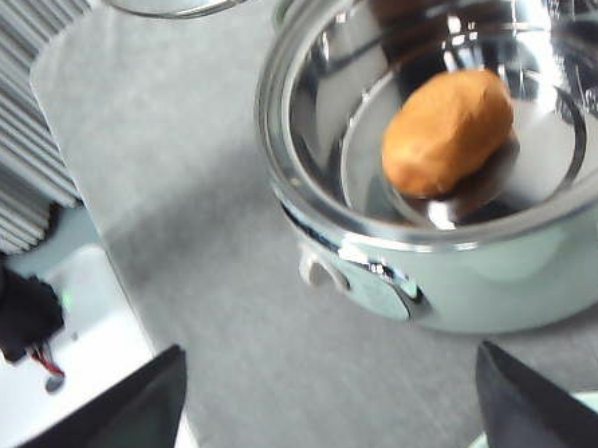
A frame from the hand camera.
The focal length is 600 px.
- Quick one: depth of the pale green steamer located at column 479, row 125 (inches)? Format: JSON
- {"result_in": 14.0}
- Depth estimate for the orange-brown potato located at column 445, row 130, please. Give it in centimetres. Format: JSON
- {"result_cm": 34.8}
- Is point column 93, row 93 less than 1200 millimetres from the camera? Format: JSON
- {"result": true}
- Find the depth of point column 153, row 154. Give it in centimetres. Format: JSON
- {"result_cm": 59.2}
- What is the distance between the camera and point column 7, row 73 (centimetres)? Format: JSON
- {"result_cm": 142.8}
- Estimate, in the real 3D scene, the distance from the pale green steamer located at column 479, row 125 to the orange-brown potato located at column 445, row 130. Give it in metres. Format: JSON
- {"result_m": 0.023}
